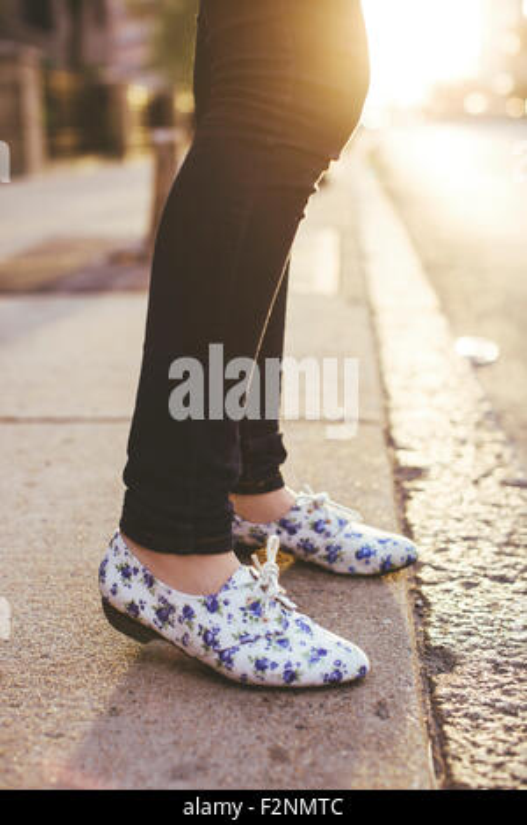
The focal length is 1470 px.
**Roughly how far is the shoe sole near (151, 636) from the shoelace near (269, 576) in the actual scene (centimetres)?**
12.1 centimetres

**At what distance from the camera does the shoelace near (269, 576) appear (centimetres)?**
129.9 centimetres

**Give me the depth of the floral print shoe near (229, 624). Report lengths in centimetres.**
128.0 centimetres

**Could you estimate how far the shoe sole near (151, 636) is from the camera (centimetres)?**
131.9 centimetres

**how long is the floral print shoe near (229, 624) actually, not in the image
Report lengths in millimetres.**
246 millimetres

